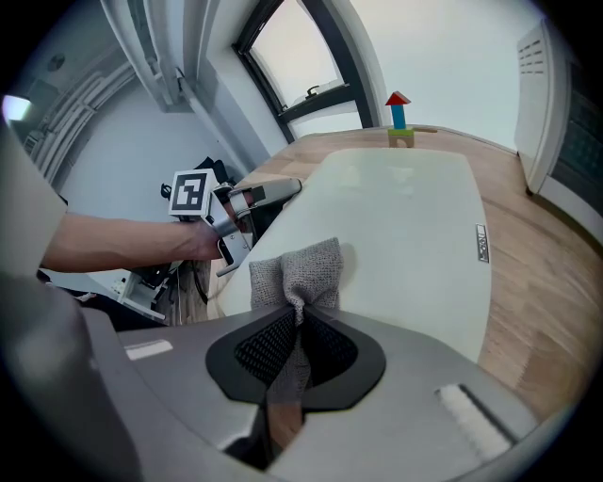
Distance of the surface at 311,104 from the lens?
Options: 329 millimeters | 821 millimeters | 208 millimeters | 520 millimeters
821 millimeters

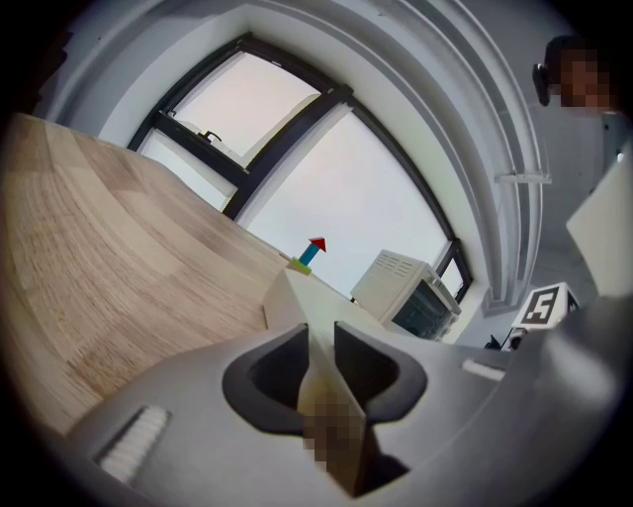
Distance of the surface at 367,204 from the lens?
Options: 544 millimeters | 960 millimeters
960 millimeters

